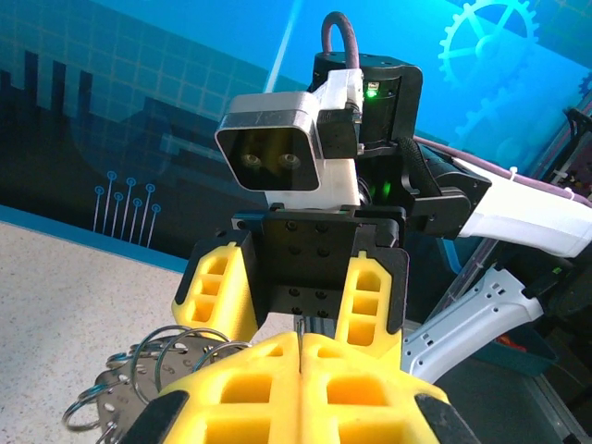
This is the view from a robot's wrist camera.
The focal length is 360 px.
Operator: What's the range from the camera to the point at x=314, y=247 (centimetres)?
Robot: 19.1 centimetres
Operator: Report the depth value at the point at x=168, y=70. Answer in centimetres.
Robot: 58.7 centimetres
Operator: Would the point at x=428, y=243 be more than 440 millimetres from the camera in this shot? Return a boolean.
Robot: true
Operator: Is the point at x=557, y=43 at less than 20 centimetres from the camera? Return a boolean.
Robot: false
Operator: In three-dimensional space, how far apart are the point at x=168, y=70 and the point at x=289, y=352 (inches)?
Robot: 24.2 inches
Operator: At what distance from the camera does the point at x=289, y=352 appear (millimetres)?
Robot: 79 millimetres
